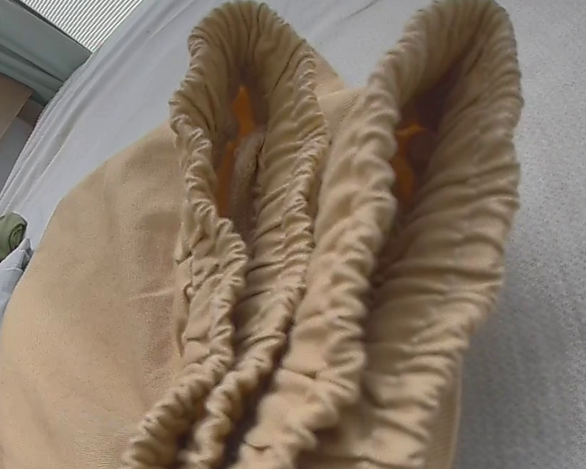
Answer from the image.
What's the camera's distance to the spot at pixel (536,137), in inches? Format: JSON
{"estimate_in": 3.9}
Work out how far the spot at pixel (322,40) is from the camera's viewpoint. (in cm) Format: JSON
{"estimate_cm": 19.0}
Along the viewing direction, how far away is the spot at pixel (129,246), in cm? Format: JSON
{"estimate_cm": 12.9}
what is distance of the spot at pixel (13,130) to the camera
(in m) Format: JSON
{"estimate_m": 1.031}
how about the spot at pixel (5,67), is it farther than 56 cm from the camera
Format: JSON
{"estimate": true}
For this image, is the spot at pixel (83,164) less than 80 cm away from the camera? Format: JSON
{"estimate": true}
